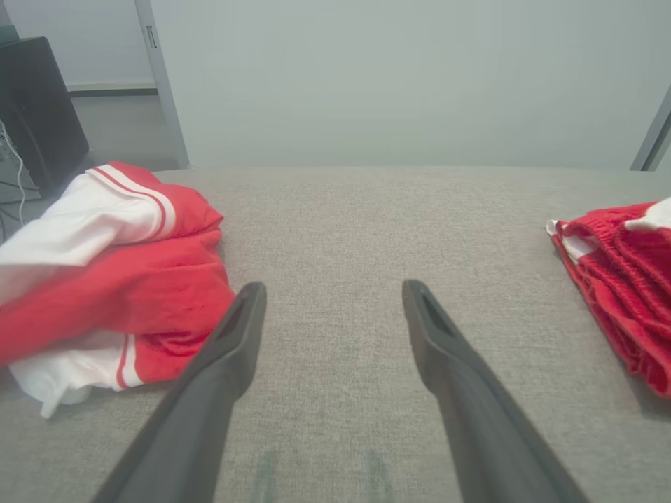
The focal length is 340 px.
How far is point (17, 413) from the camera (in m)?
0.17
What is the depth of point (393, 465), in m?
0.15
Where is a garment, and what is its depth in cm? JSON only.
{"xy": [96, 302], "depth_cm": 15.6}
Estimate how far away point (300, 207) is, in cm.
32.0
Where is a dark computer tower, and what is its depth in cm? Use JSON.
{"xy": [15, 73], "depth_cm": 90.0}
